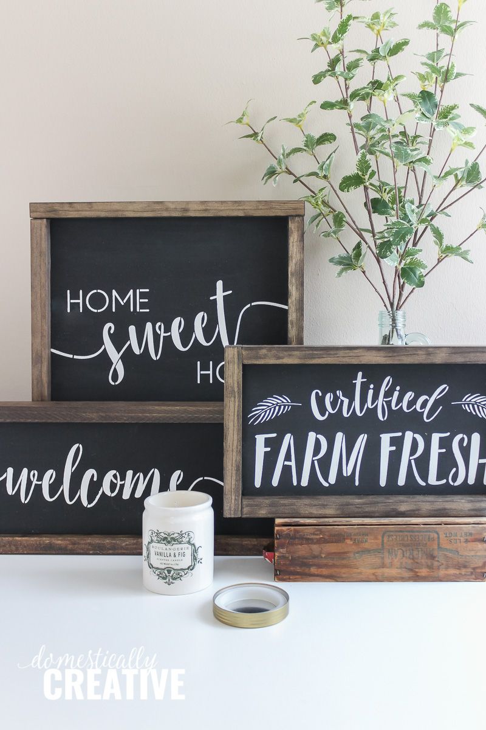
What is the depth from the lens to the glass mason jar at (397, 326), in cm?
81.5
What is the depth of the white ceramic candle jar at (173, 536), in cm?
66.8
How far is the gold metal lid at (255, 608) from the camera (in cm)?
61.6
